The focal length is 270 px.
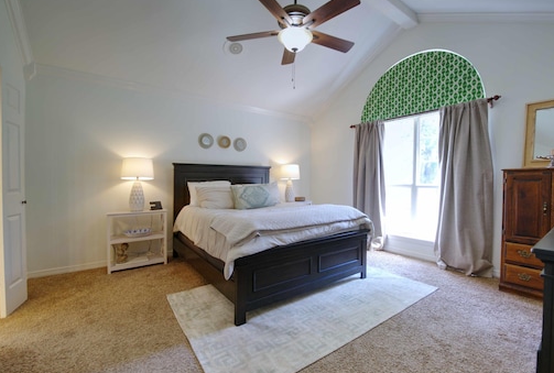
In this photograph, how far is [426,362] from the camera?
1671 mm

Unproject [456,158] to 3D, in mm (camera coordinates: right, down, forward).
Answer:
(2344, -355, 3322)

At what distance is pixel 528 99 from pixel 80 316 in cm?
499

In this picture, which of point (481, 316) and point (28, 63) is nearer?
point (481, 316)

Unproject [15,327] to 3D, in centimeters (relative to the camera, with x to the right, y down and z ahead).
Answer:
(-205, 113, 236)

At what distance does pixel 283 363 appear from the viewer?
1747mm

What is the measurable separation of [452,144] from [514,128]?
66 cm

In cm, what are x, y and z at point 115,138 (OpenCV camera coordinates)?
(-215, -65, 396)

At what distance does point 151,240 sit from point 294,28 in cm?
348

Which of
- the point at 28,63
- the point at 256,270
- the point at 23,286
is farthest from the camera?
the point at 28,63

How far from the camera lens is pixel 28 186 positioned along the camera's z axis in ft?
11.5

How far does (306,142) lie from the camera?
5742 mm

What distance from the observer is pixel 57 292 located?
3044 mm

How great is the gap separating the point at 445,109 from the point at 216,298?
3.64m

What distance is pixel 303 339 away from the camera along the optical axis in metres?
1.99

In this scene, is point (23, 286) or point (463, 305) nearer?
point (463, 305)

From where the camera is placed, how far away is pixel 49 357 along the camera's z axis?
6.44 feet

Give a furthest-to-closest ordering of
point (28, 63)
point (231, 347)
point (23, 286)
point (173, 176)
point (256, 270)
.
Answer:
point (173, 176) > point (28, 63) > point (23, 286) > point (256, 270) > point (231, 347)

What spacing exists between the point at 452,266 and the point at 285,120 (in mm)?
3814

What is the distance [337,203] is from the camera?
5.20 m

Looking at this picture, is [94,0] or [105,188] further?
[105,188]

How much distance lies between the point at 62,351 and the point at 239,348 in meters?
1.22

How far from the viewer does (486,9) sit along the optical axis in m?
2.98
